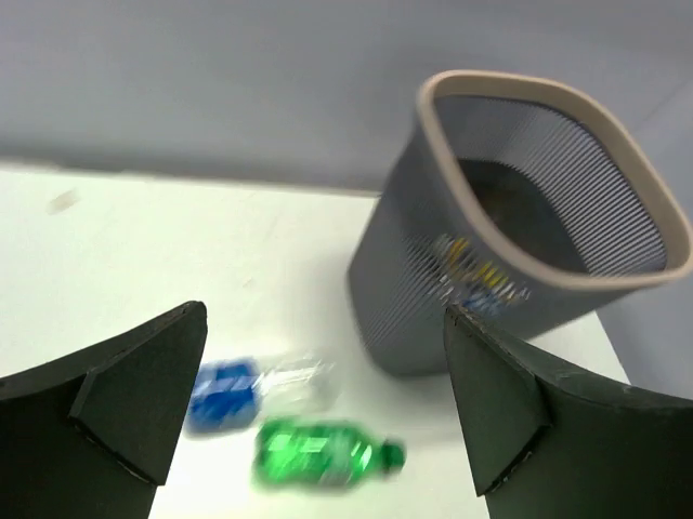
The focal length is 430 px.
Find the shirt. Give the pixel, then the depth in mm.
not in view
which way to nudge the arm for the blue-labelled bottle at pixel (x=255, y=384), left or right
left
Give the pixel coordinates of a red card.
not in this picture
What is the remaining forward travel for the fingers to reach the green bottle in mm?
39
